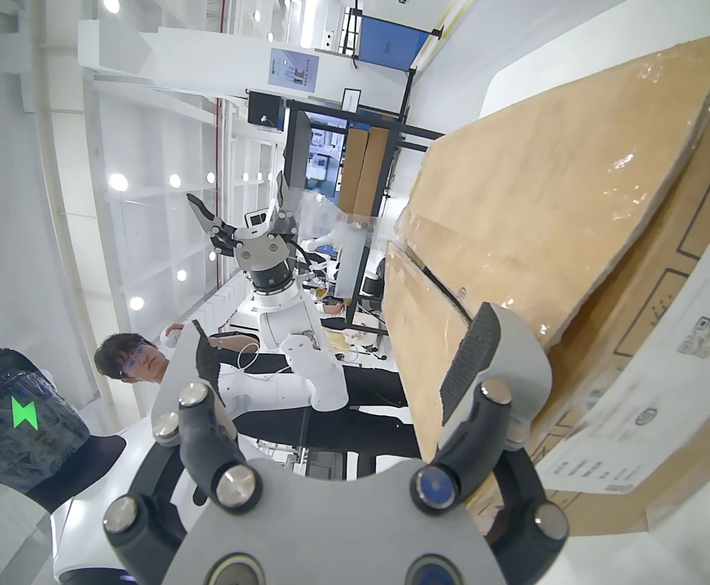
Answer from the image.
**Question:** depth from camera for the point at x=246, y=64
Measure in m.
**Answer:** Around 3.550 meters.

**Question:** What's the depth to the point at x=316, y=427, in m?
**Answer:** The camera is 0.911 meters from the point at x=316, y=427.

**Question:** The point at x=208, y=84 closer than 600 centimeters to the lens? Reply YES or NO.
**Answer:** YES

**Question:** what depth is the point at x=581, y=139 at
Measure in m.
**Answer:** Looks like 0.104 meters.

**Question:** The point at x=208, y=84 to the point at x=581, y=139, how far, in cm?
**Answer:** The distance is about 502.2 centimeters.

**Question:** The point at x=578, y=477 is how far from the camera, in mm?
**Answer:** I'd say 128 millimeters.

